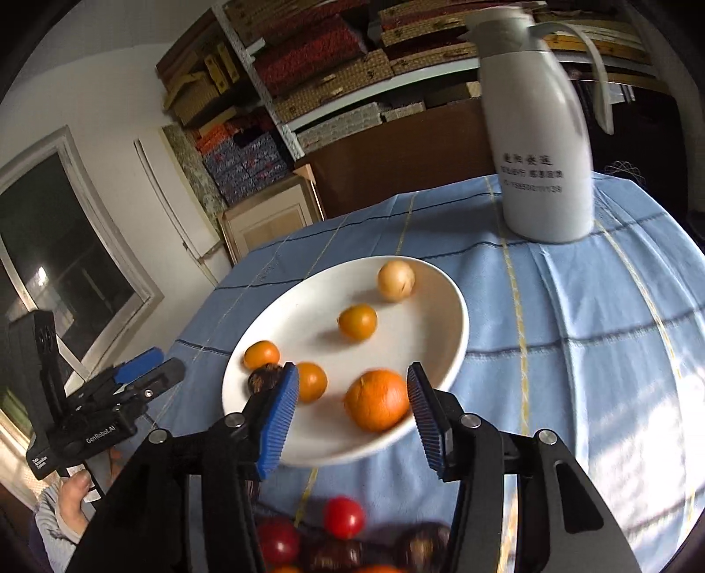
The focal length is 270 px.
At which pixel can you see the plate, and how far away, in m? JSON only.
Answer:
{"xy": [419, 335], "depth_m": 0.247}

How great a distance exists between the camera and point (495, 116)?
0.751 feet

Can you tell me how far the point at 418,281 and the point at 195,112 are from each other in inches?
62.32

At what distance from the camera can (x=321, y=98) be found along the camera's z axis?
2.908ft

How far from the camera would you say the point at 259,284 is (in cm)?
51.4

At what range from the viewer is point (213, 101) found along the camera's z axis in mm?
1009

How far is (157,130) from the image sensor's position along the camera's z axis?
97.8cm

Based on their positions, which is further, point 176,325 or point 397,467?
point 176,325

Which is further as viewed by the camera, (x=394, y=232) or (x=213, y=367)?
(x=394, y=232)

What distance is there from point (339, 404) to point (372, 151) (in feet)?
3.441

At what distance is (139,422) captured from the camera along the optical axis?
320 mm

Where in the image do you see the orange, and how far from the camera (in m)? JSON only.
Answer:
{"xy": [377, 406], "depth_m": 0.167}

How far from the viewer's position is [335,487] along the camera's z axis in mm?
170

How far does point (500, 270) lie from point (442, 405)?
0.241 meters

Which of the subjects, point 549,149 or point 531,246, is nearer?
point 549,149

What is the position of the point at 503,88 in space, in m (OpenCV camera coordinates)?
(0.163, -0.231, 0.194)

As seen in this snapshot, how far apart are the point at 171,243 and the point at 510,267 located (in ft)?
4.844

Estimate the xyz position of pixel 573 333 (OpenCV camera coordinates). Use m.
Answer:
(0.188, 0.028, 0.175)

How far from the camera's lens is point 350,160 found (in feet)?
3.439
